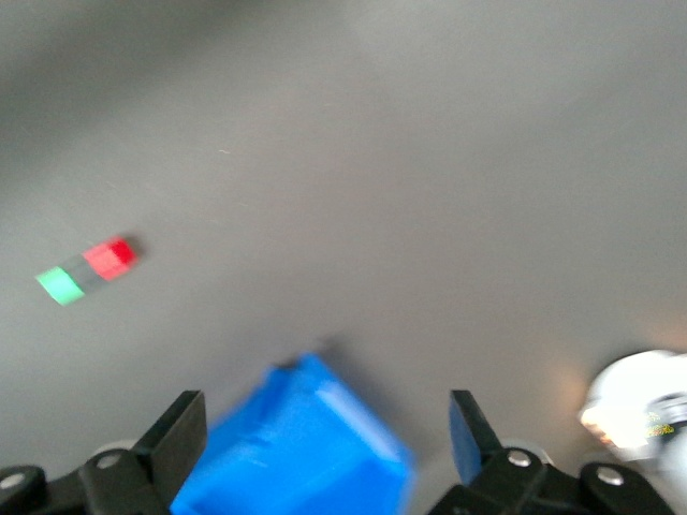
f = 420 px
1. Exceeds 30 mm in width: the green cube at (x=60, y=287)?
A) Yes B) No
A
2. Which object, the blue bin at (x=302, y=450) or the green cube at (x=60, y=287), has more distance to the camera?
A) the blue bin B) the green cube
A
